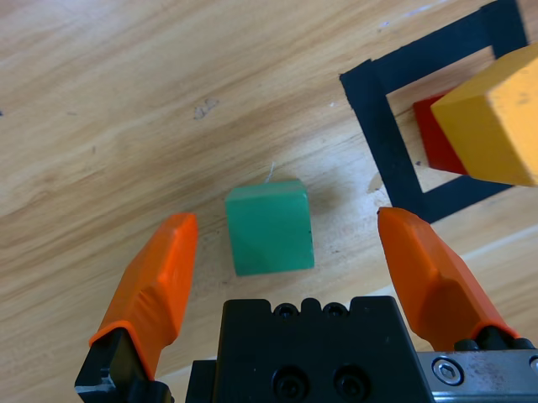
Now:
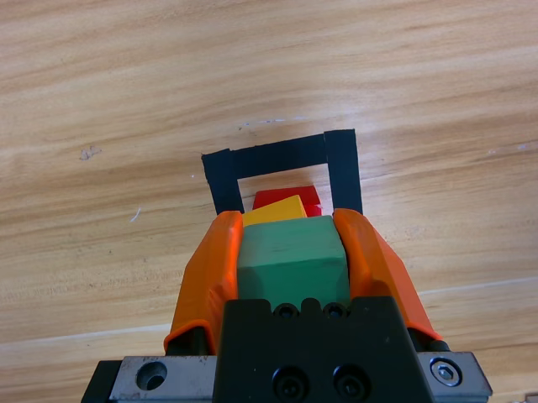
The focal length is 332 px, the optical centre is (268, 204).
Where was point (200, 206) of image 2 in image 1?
[346, 140]
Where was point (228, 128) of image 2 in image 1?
[365, 34]
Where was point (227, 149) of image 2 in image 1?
[368, 59]
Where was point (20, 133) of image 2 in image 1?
[121, 105]
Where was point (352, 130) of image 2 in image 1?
out of view
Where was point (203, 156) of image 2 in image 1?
[341, 76]
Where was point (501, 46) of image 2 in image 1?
out of view
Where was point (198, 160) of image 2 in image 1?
[336, 83]
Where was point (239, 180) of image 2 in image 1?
[388, 96]
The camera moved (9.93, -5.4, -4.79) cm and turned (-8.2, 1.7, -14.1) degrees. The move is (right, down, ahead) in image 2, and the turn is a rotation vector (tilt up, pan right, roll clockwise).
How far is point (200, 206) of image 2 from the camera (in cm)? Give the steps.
Match in image 1: (346, 140)
Lens distortion: small
With the camera's turn undone = (346, 140) rotated by (8.2, -1.7, 14.1) degrees = (358, 111)
Disparity in x = 358 - 200 = 158 px
Pixels from centre = 358 - 268 = 90 px
Depth = (focal length × move right - pixels from centre × move ahead) / disparity = (332 × 9.93 - 90 × (-4.79)) / 158 = (3296.76 - (-431.1)) / 158 = 3727.86 / 158 = 23.6 cm
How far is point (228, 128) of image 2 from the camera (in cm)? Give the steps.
Match in image 1: (365, 34)
Lens distortion: small
With the camera's turn undone = (365, 34) rotated by (8.2, -1.7, 14.1) degrees = (409, 3)
Disparity in x = 409 - 228 = 181 px
Pixels from centre = 409 - 268 = 141 px
Depth = (focal length × move right - pixels from centre × move ahead) / disparity = (332 × 9.93 - 141 × (-4.79)) / 181 = (3296.76 - (-675.39)) / 181 = 3972.15 / 181 = 21.9 cm
